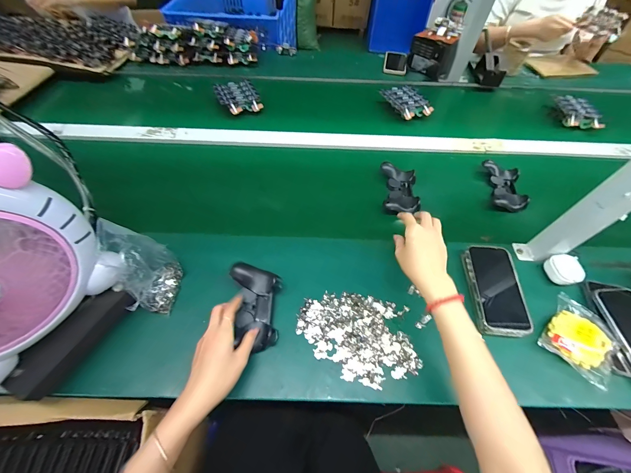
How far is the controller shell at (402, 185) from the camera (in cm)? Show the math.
Endpoints: (390, 162), (390, 214)
True size ≈ 12.1 cm
Size in pixels = 214 - 162 = 52 px
Focal length ≈ 270 px
Depth = focal length * true size / size in pixels = 270 * 12.1 / 52 = 62.8 cm
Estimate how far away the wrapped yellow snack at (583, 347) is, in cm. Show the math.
Endpoints: (560, 292), (606, 390)
True size ≈ 17.5 cm
Size in pixels = sqrt((606 - 560)^2 + (390 - 292)^2) = 108 px
Depth = focal length * true size / size in pixels = 270 * 17.5 / 108 = 43.8 cm
